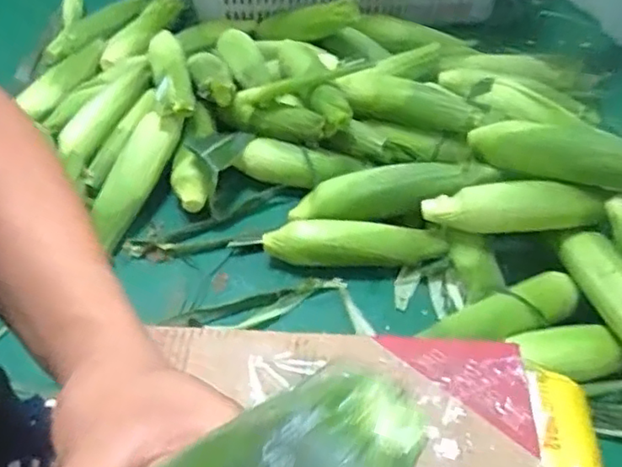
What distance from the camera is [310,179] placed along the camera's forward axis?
2.587 feet

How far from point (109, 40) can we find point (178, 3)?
0.469 ft

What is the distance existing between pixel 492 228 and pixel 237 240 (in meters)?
0.311

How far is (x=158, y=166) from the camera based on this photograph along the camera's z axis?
2.616ft

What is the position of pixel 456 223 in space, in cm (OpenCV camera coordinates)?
(16.8, -1.1, 68.3)

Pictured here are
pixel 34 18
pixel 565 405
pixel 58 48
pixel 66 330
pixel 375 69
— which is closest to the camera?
pixel 66 330

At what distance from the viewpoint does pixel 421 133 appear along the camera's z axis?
77.2 cm

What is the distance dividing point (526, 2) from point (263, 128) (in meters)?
0.625

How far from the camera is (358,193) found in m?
0.744

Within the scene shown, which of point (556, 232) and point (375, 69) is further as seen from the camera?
point (375, 69)

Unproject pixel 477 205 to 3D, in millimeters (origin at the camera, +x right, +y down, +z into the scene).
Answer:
(188, -32, 668)

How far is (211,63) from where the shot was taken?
0.839 metres

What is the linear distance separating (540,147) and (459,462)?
417 millimetres

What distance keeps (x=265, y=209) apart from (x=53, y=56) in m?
0.486

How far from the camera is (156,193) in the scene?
2.604 ft

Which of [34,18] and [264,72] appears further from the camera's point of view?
[34,18]

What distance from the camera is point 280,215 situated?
77.6cm

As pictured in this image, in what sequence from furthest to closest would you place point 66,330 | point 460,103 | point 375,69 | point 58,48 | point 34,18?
1. point 34,18
2. point 58,48
3. point 375,69
4. point 460,103
5. point 66,330

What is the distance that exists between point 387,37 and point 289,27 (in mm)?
164

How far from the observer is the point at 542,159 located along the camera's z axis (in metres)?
0.665

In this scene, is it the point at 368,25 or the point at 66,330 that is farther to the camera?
the point at 368,25

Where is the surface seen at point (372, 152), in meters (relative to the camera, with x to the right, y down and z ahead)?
(0.081, -0.106, 0.776)

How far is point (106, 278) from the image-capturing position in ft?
1.014
